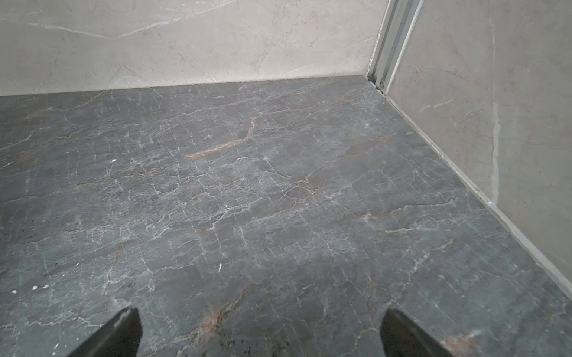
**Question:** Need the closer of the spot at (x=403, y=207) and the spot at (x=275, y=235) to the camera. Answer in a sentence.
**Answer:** Of the spot at (x=403, y=207) and the spot at (x=275, y=235), the lower depth value goes to the spot at (x=275, y=235).

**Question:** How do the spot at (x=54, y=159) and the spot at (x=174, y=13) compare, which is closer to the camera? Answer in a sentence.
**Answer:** Of the spot at (x=54, y=159) and the spot at (x=174, y=13), the lower depth value goes to the spot at (x=54, y=159).

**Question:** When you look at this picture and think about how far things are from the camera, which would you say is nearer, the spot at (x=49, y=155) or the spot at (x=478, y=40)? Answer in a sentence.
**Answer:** Comparing how far the spot at (x=49, y=155) and the spot at (x=478, y=40) are from the camera, the nearer is the spot at (x=49, y=155).

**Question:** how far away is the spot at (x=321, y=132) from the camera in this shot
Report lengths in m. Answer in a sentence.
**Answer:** The spot at (x=321, y=132) is at a depth of 0.330 m.

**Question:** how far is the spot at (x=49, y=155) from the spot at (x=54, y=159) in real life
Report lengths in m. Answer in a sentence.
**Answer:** The straight-line distance between the spot at (x=54, y=159) and the spot at (x=49, y=155) is 0.010 m.

